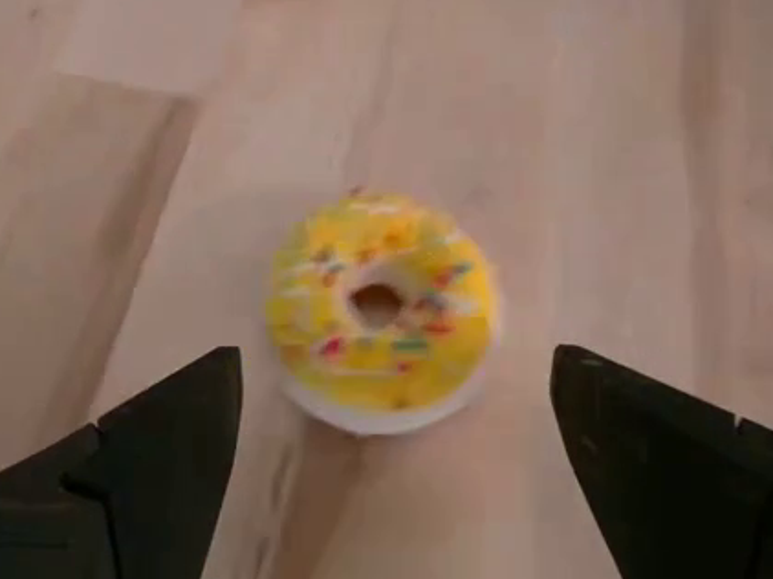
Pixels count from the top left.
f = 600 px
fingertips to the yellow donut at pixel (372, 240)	2.9 centimeters
